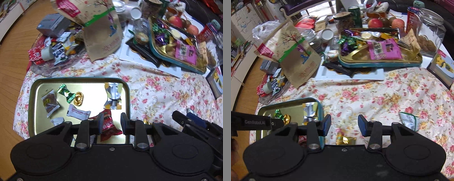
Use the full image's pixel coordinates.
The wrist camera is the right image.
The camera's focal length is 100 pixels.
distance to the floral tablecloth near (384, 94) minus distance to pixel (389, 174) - 24.5 cm.
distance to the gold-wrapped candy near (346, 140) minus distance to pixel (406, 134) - 17.3 cm.
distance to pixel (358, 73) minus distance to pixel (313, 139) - 27.4 cm.
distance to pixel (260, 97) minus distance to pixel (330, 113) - 6.7 cm.
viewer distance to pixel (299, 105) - 33.2 cm.
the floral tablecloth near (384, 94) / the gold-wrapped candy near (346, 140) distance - 16.1 cm.
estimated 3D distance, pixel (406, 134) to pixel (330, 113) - 24.9 cm.
